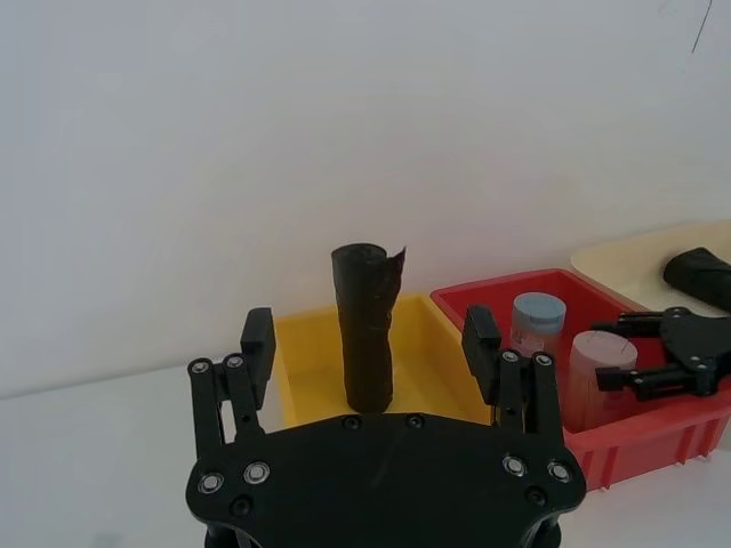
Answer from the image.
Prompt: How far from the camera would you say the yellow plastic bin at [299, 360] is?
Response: 498mm

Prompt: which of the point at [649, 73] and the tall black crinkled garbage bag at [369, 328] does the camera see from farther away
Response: The point at [649, 73]

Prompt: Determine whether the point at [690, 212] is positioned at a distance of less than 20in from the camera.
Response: No

